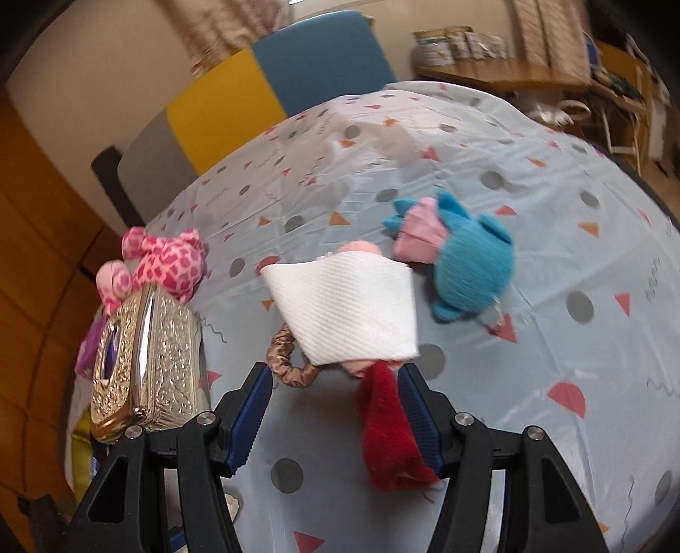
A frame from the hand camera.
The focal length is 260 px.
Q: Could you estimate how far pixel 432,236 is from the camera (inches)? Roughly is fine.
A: 8
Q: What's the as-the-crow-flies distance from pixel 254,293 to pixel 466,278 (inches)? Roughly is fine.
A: 9
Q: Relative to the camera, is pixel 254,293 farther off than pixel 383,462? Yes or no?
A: Yes.
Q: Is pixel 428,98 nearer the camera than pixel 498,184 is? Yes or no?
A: No.
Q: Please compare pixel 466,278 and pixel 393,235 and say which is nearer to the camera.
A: pixel 466,278
